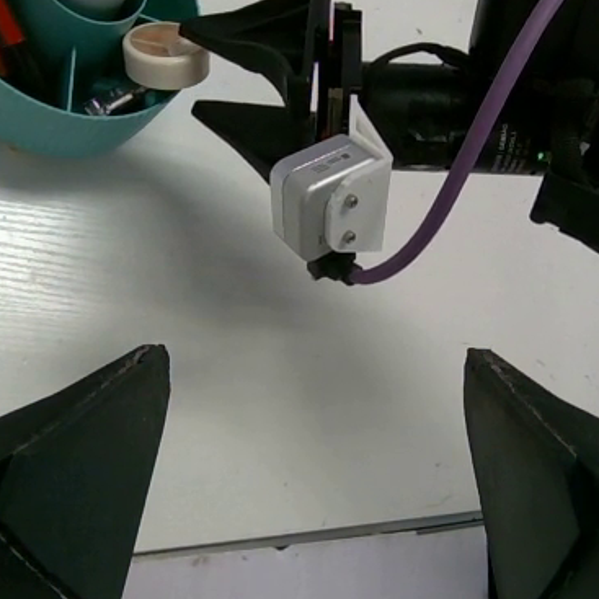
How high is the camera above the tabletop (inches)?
17.0 inches
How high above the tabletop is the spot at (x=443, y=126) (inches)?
8.7 inches
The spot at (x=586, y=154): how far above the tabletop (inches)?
10.5 inches
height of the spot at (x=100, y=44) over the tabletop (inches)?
3.9 inches
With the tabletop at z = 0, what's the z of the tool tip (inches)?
12.1 inches
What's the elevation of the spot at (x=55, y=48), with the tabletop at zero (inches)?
3.3 inches
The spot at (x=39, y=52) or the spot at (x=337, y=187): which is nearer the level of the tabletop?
the spot at (x=39, y=52)
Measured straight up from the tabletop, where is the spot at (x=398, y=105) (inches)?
8.4 inches
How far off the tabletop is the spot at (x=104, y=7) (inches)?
4.5 inches
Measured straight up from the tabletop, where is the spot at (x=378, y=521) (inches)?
0.0 inches
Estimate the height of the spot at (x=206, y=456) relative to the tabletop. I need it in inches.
0.0 inches
